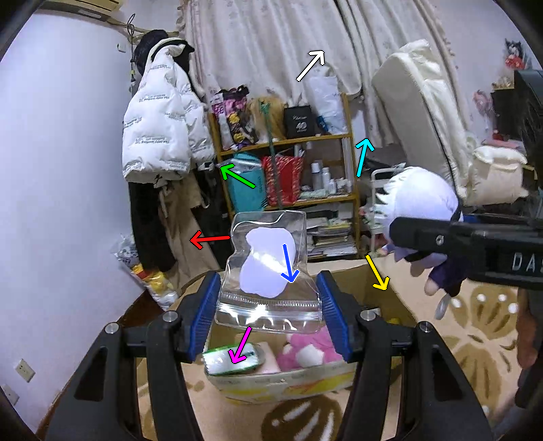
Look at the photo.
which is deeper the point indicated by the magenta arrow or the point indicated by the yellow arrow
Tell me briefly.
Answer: The point indicated by the yellow arrow sits farther back.
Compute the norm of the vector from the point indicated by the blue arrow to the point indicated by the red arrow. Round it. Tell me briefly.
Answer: It's about 1.03 meters.
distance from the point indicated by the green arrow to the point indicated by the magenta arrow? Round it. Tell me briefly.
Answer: 0.92 meters
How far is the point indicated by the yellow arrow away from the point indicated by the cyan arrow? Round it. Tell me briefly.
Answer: roughly 1.19 meters
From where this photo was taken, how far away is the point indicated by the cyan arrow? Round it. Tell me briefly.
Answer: Approximately 1.17 meters.
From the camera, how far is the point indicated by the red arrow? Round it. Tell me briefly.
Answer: Approximately 1.05 meters.
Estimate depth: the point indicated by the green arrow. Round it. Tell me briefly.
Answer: The point indicated by the green arrow sits about 0.98 meters away.
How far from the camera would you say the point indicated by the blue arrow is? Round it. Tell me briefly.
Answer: It's 0.11 meters away.
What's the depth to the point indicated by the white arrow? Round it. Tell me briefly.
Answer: It's roughly 0.88 meters from the lens.
